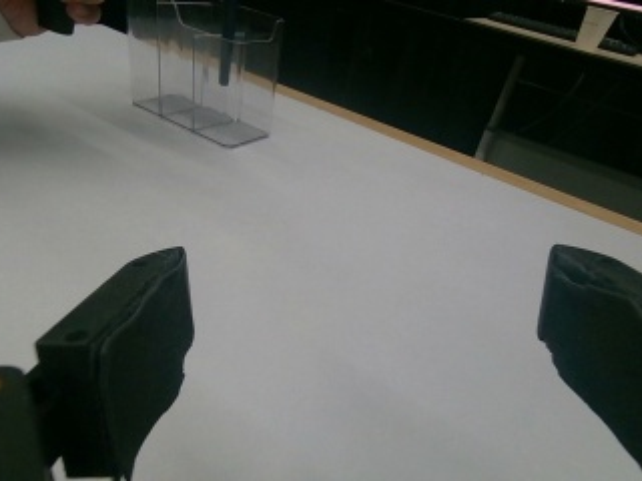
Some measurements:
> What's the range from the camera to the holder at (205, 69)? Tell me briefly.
Estimated at 34.7cm.
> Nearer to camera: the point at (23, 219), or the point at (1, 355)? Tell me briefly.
That's the point at (1, 355).
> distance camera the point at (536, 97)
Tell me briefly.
The depth is 156.4cm.
